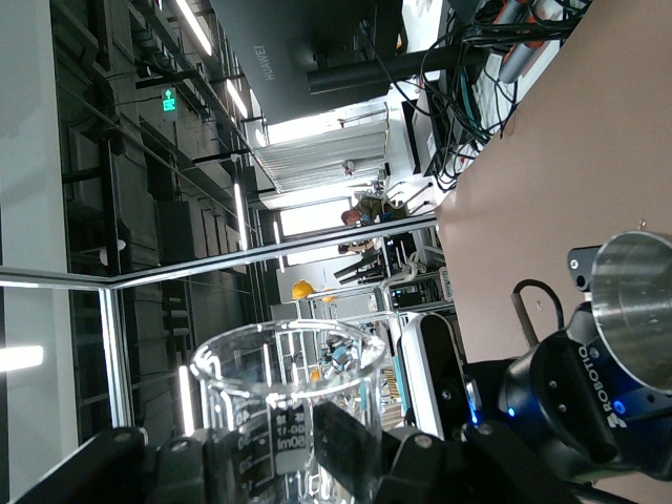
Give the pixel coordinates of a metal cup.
(636, 305)
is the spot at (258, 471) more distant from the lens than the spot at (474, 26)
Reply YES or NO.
NO
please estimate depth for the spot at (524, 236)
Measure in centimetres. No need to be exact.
70 cm
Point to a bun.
not found
